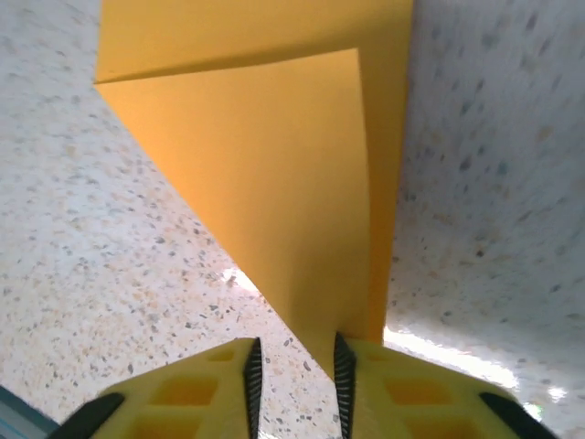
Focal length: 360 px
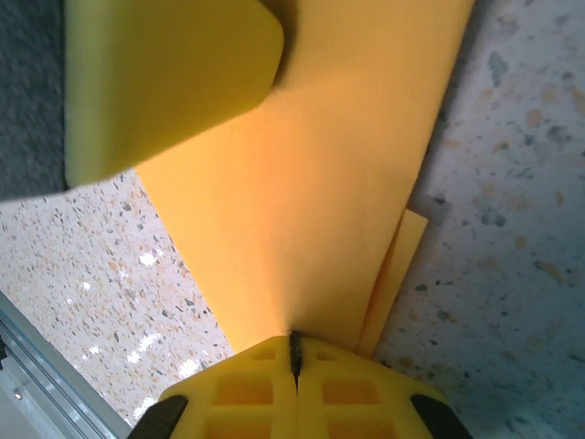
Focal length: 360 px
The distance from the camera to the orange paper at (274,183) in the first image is 0.124 m.
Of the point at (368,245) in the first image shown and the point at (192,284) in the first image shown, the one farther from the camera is the point at (192,284) in the first image shown.
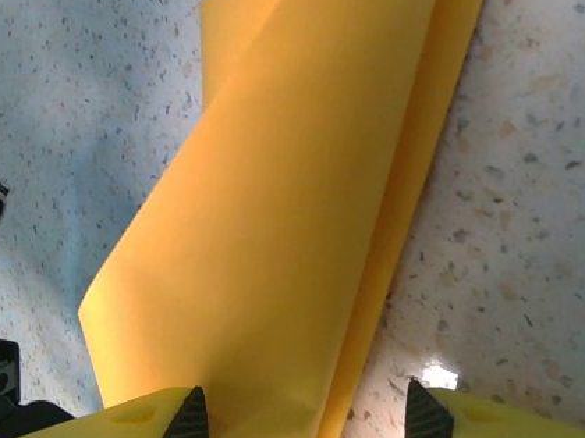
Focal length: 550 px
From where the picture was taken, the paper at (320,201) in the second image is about 0.074 m away.
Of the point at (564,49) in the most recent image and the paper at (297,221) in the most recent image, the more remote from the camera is the paper at (297,221) in the most recent image.
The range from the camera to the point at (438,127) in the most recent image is 0.092 m.
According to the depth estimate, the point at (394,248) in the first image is 0.119 m from the camera.
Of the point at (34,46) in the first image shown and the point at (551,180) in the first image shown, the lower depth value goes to the point at (551,180) in the first image shown.
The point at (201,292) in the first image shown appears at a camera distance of 0.153 m.
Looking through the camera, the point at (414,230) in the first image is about 0.115 m away.
